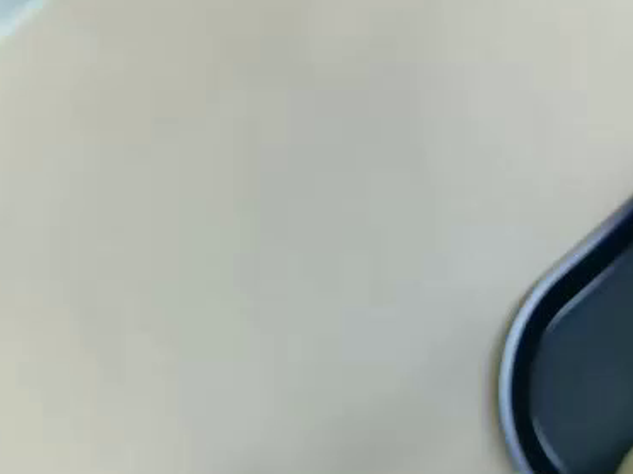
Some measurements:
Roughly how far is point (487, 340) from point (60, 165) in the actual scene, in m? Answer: 0.213 m
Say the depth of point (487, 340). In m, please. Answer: 0.234 m
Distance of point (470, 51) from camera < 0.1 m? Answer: no
